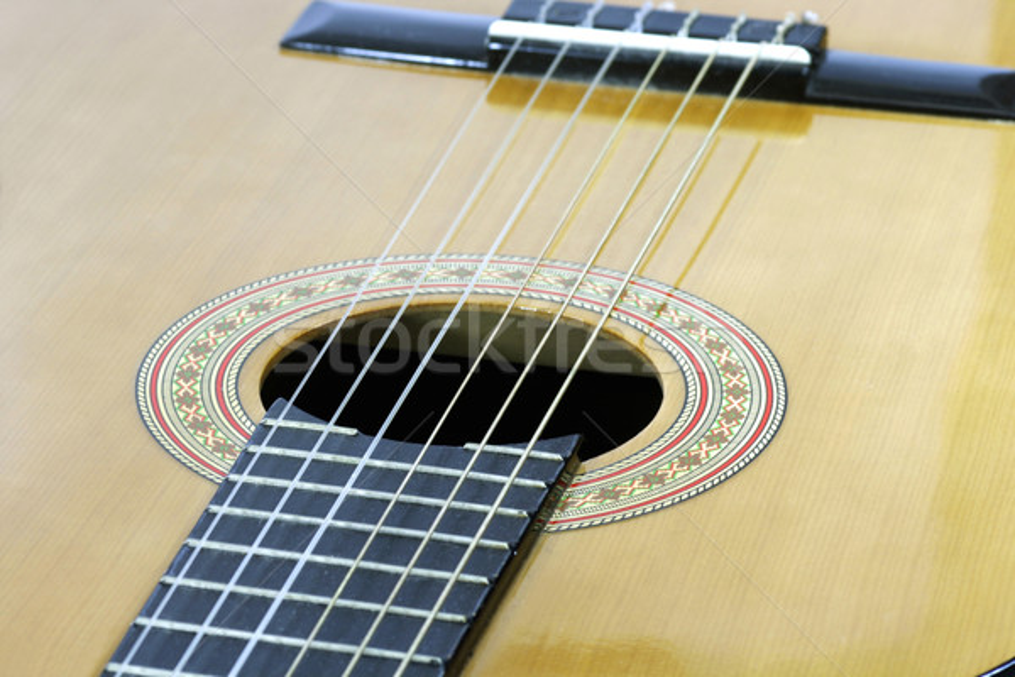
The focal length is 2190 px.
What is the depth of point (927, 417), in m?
0.45
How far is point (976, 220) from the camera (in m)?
0.50
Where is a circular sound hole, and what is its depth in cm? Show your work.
Pixel: (484, 395)
Edge pixels: (271, 368), (660, 391)
Size in pixels = √((660 − 271)² + (391 − 368)²) = 390 px
Physical size ≈ 8.9 cm
Distance = focal length × physical size / size in pixels = 2190 × 8.9 / 390 = 50.0 cm
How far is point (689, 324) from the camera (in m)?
0.47
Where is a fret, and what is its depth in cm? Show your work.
Pixel: (283, 642)
Edge pixels: (134, 621), (438, 662)
Size in pixels = √((438 − 134)² + (662 − 621)²) = 307 px
Physical size ≈ 5.5 cm
Distance = focal length × physical size / size in pixels = 2190 × 5.5 / 307 = 39.2 cm
